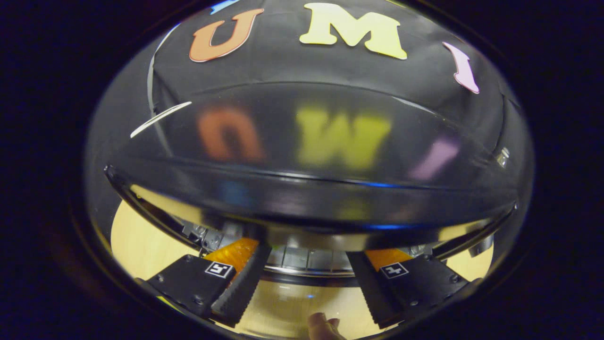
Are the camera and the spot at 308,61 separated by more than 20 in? No
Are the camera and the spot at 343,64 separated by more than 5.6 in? Yes
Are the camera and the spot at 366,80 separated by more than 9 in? Yes
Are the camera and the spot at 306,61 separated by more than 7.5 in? Yes
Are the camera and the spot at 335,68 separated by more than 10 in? Yes
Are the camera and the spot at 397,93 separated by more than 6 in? Yes
